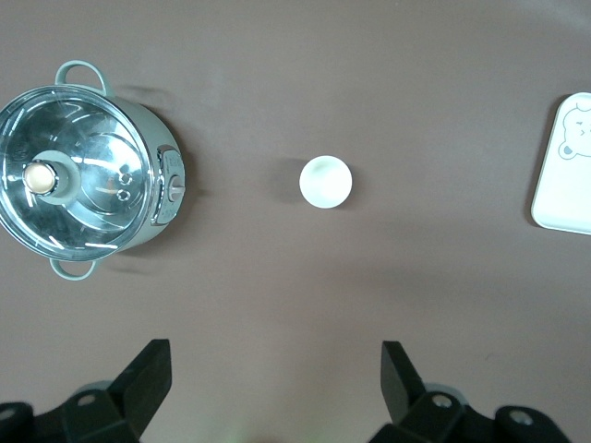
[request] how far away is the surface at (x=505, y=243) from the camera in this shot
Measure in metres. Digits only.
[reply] 0.617
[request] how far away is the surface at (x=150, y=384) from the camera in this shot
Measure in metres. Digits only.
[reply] 0.132
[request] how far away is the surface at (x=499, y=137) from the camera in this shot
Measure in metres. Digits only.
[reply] 0.589
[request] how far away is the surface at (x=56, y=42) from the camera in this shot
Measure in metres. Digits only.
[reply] 0.591
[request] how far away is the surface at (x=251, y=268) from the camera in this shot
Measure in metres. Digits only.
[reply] 0.642
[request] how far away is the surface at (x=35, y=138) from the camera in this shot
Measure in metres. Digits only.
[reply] 0.504
